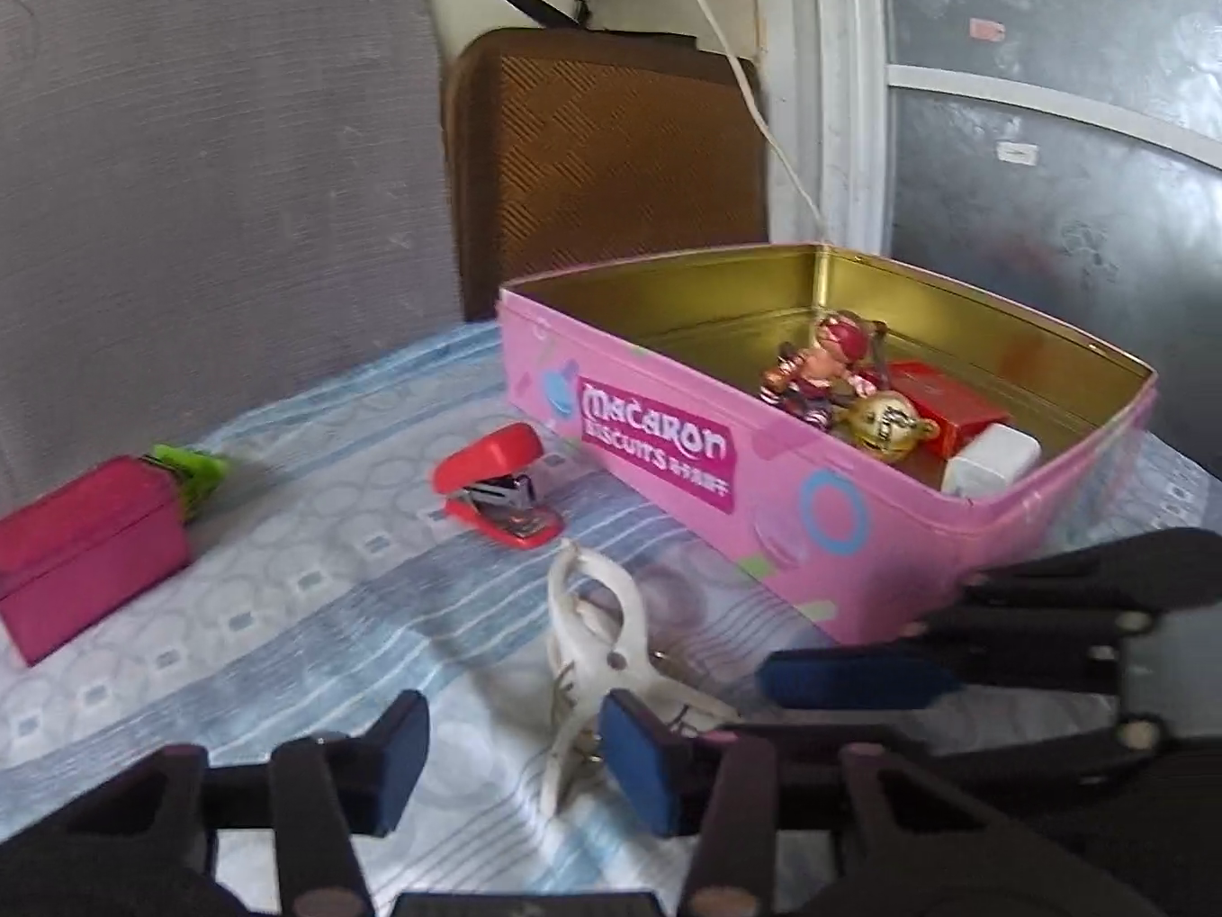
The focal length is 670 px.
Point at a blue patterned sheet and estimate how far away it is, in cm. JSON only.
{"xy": [327, 591], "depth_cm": 25.7}
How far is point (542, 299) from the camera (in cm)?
38.5
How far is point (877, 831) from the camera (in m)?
0.067
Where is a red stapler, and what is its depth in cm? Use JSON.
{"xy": [487, 486], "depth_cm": 27.8}
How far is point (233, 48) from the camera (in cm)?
29.6
